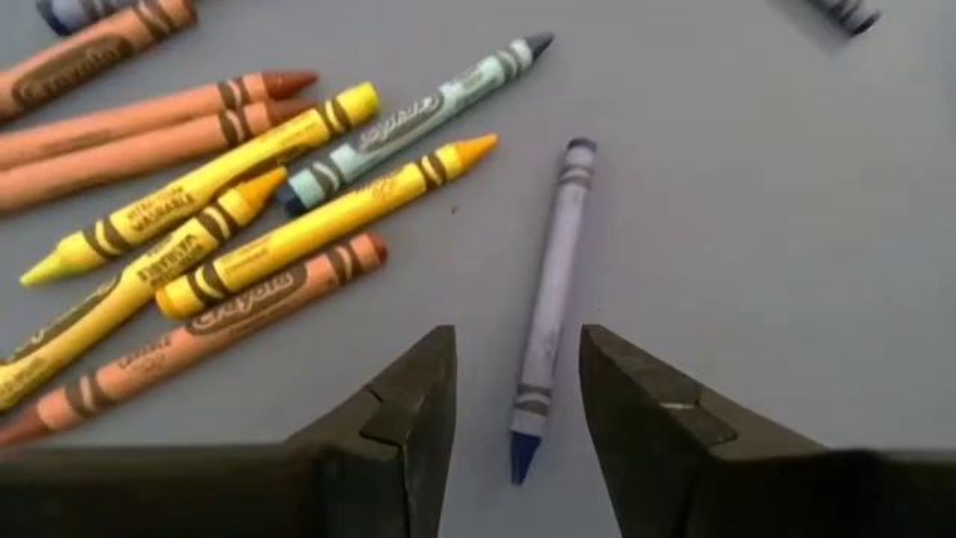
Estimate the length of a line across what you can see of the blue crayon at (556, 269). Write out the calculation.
True span ≈ 9.2 cm
Edges: (517, 484), (581, 138)
Apparent span = √((581 - 517)² + (484 - 138)²) = 352 px
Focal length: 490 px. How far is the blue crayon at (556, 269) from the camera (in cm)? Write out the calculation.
Depth = focal length × true span / apparent span = 490 × 9.2 / 352 = 12.8 cm
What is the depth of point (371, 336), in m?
0.120
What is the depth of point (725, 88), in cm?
15.4
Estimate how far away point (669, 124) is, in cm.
14.7
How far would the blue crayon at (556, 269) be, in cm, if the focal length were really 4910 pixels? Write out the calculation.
Depth = focal length × true span / apparent span = 4910 × 9.2 / 352 = 128.3 cm
